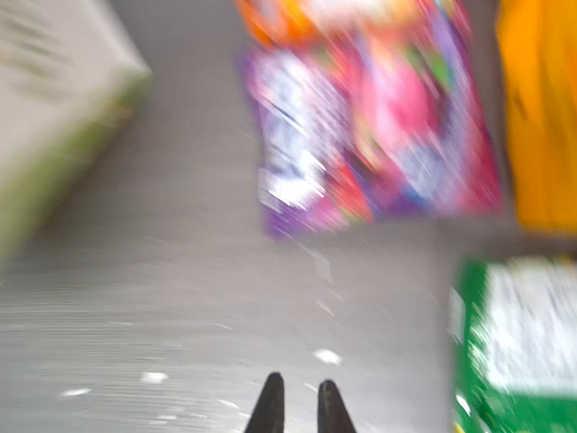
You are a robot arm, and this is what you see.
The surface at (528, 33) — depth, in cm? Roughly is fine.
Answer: 18 cm.
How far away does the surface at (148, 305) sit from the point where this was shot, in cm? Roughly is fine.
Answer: 27 cm.
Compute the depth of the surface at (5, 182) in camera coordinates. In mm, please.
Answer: 166 mm.
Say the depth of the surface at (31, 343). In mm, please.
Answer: 305 mm.
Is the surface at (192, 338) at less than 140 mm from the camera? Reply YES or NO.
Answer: NO.
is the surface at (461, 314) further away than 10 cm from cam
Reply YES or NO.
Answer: YES.
